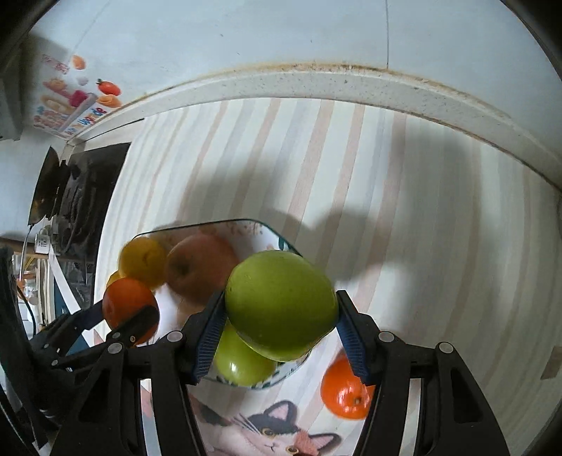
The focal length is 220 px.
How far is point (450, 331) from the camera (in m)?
0.139
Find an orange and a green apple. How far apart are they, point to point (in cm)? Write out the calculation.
Orange: pixel (125, 296), depth ≈ 15.2 cm
Green apple: pixel (281, 304), depth ≈ 9.2 cm
Gap across the image ≈ 13.9 cm
Depth gap = 15.2 - 9.2 = 6.0 cm
Straight-line distance = sqrt(gap across the image^2 + depth gap^2) = sqrt(13.9^2 + 6.0^2) = 15.1 cm
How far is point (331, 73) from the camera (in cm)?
16.5
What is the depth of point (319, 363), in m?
0.177
